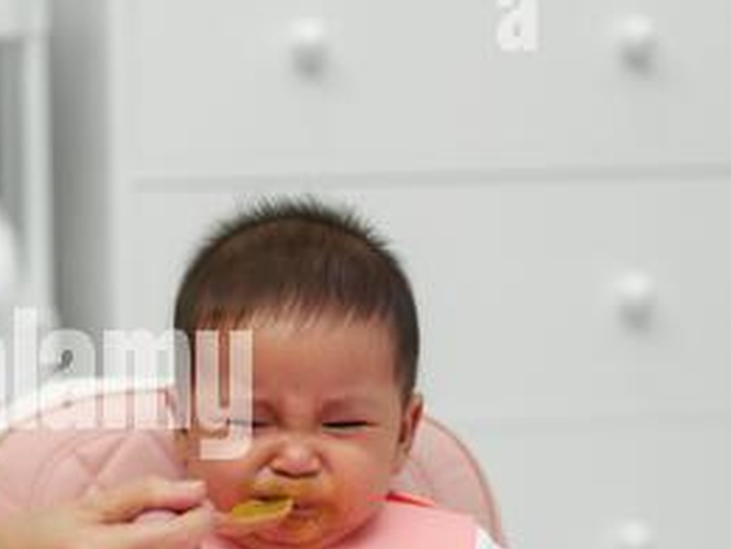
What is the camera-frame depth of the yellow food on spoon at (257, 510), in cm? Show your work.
Edge pixels: (230, 511), (292, 509)
True size across the line of sight: about 2.9 cm
Size in the image = sqrt((292 - 230)^2 + (511 - 509)^2) = 62 px
Focal length: about 2970 px
Depth = focal length * true size / size in the image = 2970 * 2.9 / 62 = 138.9 cm
